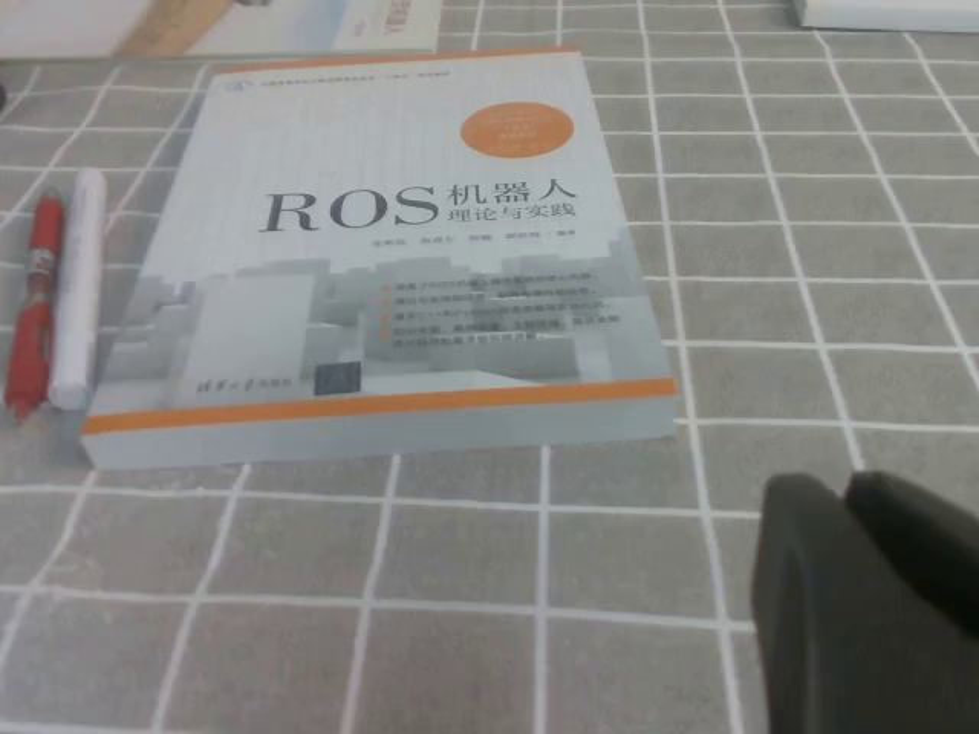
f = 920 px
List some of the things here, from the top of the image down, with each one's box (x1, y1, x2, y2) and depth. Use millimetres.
white book: [83, 49, 676, 468], 349 mm
white pen: [47, 168, 107, 410], 342 mm
red pen: [5, 188, 63, 421], 322 mm

